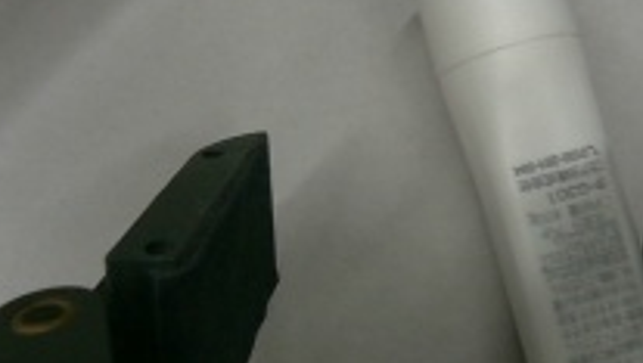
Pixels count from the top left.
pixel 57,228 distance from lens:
5.2 in
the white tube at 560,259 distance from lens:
3.9 in
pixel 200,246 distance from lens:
2.8 in
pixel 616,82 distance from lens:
4.8 in
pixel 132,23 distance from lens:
5.3 in
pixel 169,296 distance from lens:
2.6 in
